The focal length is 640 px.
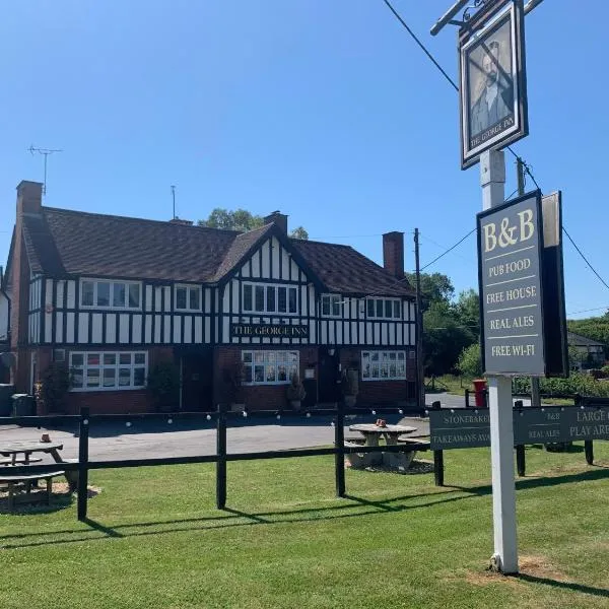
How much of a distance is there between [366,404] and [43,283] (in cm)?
1567

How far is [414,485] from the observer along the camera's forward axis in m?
9.80

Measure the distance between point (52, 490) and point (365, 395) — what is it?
2254cm

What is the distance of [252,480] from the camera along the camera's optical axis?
10336mm

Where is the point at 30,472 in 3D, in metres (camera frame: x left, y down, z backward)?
(3.07, 1.88, -7.20)

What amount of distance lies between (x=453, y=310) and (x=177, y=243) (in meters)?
43.1

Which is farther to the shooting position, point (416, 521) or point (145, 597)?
point (416, 521)

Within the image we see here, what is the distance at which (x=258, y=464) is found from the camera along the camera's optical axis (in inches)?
477

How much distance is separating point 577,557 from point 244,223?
5913cm

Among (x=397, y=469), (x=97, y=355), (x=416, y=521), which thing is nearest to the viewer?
(x=416, y=521)

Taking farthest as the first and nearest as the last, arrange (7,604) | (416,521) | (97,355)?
(97,355), (416,521), (7,604)

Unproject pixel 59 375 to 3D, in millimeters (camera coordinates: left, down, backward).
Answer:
(8920, 2567, -23359)

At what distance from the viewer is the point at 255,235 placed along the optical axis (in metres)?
30.0

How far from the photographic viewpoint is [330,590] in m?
4.73

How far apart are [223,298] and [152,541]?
21.7 metres

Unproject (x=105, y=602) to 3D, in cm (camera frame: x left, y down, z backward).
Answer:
(139, 208, -447)

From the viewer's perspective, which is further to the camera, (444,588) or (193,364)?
(193,364)

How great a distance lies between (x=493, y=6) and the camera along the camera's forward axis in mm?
5676

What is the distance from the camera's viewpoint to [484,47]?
19.0ft

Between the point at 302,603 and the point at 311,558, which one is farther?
the point at 311,558

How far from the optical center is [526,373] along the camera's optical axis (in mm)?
5125

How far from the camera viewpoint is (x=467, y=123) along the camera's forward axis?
609 centimetres

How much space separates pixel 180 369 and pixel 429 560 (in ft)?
74.5
